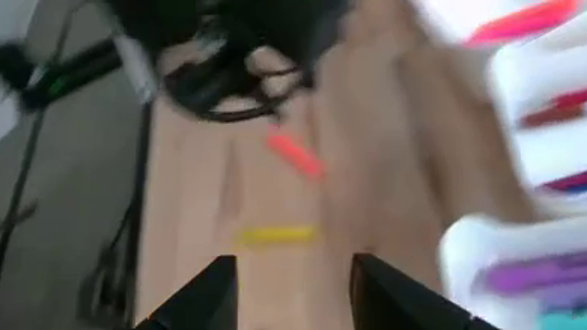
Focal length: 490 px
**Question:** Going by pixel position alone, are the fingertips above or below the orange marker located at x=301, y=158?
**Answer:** Below.

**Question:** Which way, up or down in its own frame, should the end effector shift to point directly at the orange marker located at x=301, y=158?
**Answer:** down

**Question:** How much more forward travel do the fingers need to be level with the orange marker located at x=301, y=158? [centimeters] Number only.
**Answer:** 38.7

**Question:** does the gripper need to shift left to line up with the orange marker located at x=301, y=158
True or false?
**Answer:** False.

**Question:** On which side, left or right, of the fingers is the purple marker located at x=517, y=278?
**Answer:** right

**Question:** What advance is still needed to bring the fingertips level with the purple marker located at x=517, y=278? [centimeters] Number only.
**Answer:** 19.5

